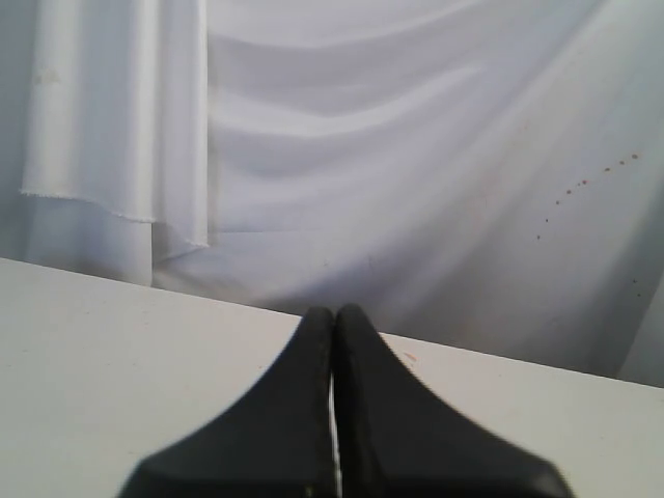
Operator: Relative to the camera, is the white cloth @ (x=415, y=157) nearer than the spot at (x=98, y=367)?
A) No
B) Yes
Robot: A
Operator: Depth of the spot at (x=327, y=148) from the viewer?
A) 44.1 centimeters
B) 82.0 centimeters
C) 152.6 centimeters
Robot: B
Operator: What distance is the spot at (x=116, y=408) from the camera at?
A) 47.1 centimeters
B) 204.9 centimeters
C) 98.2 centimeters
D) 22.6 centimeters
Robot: A
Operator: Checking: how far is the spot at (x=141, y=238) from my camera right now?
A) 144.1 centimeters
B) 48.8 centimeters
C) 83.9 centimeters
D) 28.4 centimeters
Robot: C
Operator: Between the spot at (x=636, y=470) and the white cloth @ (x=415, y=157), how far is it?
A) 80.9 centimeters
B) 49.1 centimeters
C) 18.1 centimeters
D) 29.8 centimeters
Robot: B
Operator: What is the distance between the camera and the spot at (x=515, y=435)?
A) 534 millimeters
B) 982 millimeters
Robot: A
